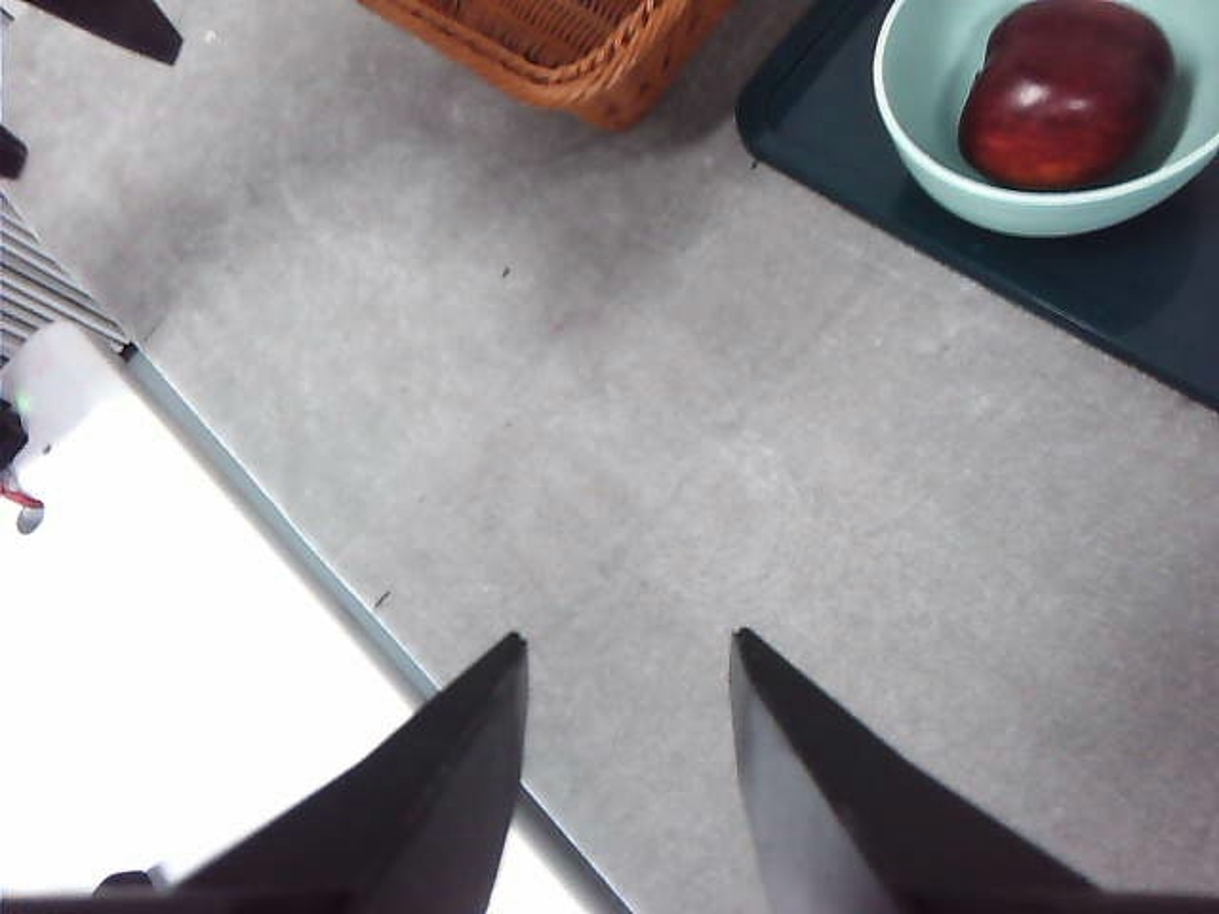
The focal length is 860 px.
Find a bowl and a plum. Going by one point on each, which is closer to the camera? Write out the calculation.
Bowl: at (934, 134), depth ≈ 32.6 cm
Plum: at (1065, 92), depth ≈ 27.6 cm
Comparison: 27.6 < 32.6
Closer to the camera: plum
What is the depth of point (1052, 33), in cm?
28.3
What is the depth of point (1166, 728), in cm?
26.1
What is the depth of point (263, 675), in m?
0.37
